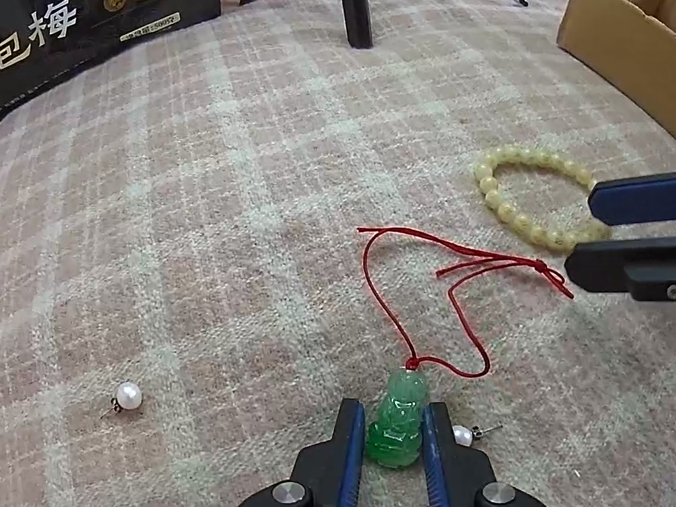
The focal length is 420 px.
In the real world, how wide is the green jade pendant at (392,444)? Roughly is fine.
Answer: 13 millimeters
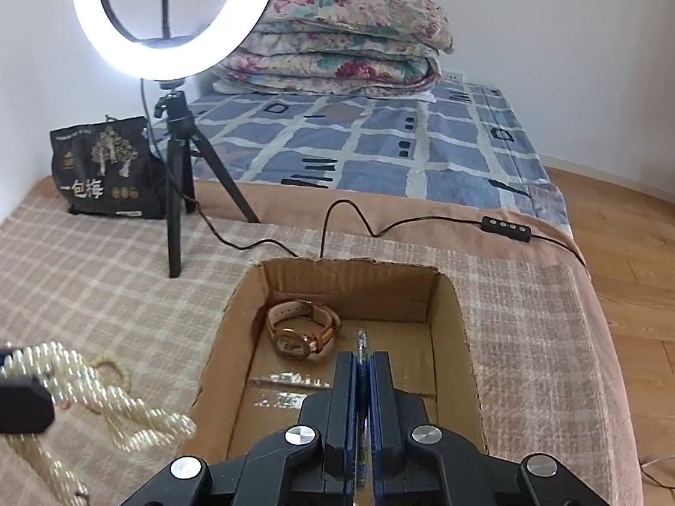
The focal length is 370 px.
In the real world, how wide is the watch at (291,344)?
(1) 13 millimeters (2) 58 millimeters (3) 28 millimeters
Answer: (2) 58 millimeters
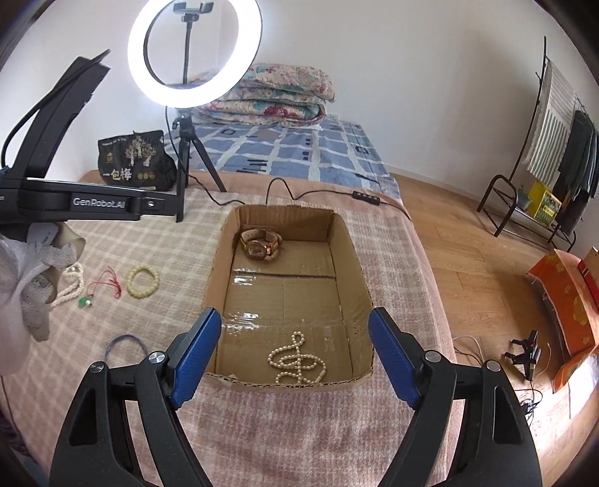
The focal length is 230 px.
In the real world, how wide is the brown-strapped watch at (261,244)?
(1) 126 millimeters (2) 58 millimeters
Answer: (2) 58 millimeters
